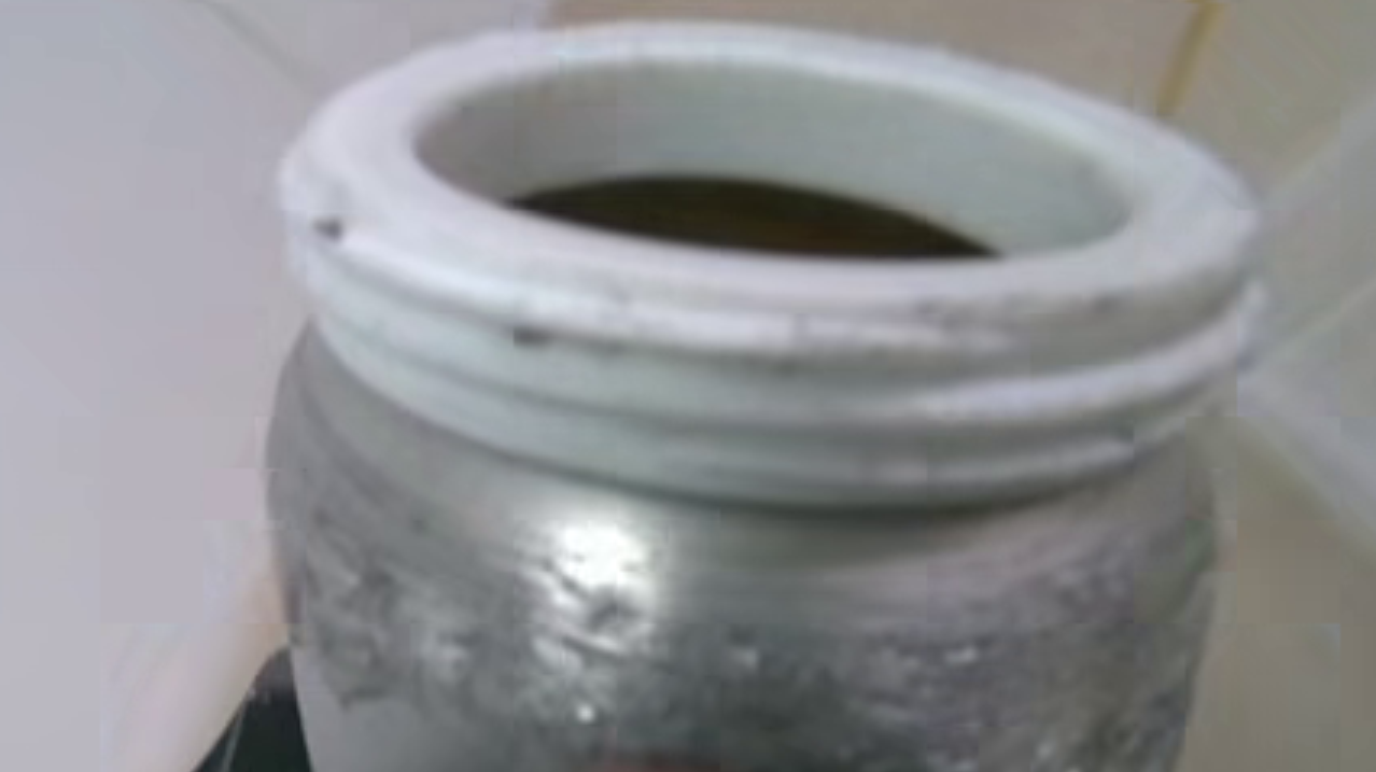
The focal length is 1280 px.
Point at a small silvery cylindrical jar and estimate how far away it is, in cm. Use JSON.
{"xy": [725, 563], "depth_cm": 5.2}
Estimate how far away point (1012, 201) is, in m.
0.062
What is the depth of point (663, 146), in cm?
6.4
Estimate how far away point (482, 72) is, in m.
0.060
